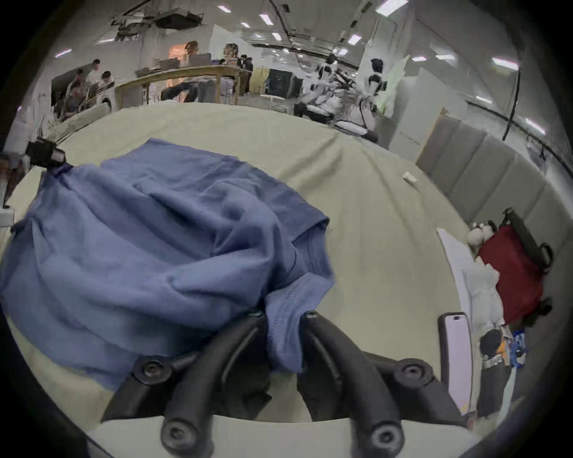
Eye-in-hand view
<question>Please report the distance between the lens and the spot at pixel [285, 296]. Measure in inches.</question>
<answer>around 3.8 in</answer>
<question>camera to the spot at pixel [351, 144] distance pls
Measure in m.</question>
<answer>around 0.492 m</answer>
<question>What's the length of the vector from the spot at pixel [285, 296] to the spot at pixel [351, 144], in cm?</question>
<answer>around 55.3 cm</answer>
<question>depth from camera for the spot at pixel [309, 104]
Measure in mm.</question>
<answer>around 2668 mm</answer>
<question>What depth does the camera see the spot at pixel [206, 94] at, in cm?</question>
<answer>around 166.9 cm</answer>
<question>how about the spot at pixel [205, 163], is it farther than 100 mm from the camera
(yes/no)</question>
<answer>yes</answer>
